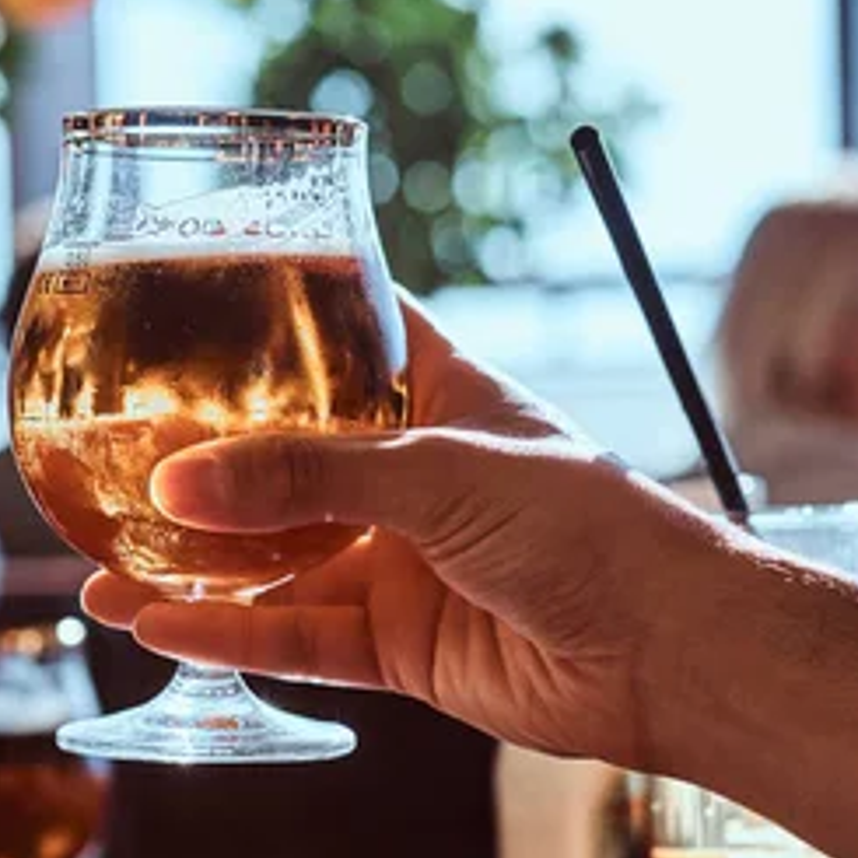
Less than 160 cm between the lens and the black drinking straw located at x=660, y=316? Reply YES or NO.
YES

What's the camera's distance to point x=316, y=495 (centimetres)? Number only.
82.0

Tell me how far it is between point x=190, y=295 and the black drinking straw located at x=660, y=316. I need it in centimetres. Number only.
12.2

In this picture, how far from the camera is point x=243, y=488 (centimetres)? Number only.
81.6

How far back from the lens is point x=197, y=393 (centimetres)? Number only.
85.3

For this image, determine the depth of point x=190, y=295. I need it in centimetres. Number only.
85.2

